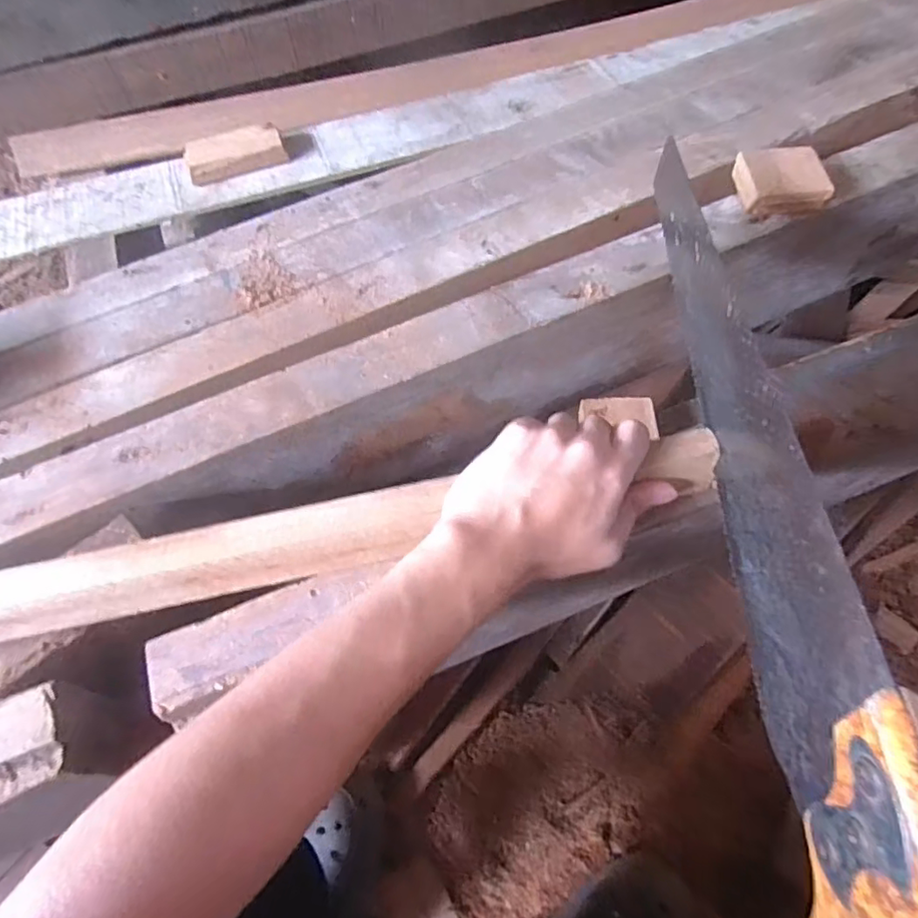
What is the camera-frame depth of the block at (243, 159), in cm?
78.1
